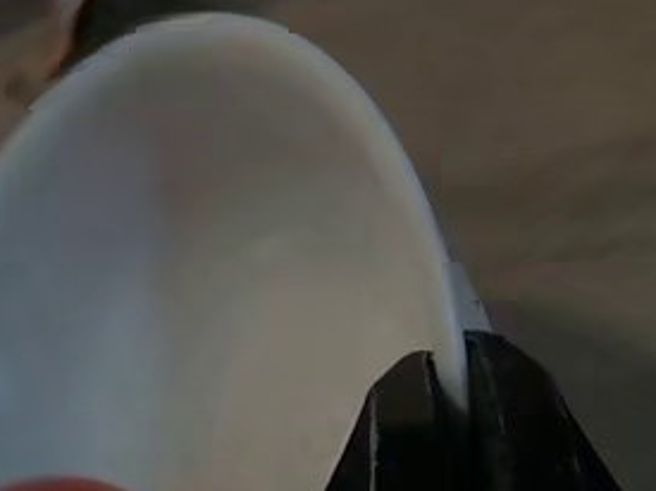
1. Depth reading at point (614, 344)?
A: 22 mm B: 187 mm C: 92 mm D: 45 mm
B: 187 mm
2. Looking at this photo, is point (599, 215) farther from the camera than point (454, 411)?
A: Yes B: No
A: Yes
3. How far away from the viewer does point (44, 423) sit?
A: 400 mm B: 859 mm C: 1847 mm D: 186 mm
D: 186 mm
4. Of the two, point (602, 470) and point (568, 125), which is closest to the camera?
A: point (568, 125) B: point (602, 470)
B: point (602, 470)
5. From the camera, how far is point (36, 346)?
A: 122 mm B: 188 mm
B: 188 mm
6. How far are point (614, 344) and point (44, 423) from each other?
A: 111 mm B: 54 mm
A: 111 mm
